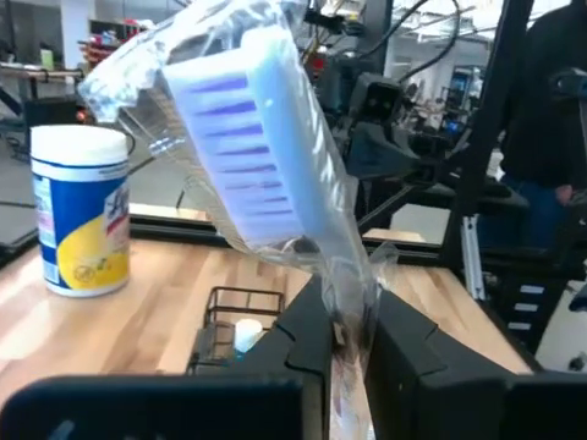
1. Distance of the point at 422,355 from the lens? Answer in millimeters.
Roughly 63 millimeters from the viewpoint.
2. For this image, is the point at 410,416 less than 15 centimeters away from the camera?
Yes
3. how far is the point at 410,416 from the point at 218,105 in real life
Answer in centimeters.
6.0 centimeters
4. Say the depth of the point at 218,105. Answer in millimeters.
It's roughly 69 millimeters from the lens.
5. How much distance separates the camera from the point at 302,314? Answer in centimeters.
About 8.0 centimeters.
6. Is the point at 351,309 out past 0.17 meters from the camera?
No
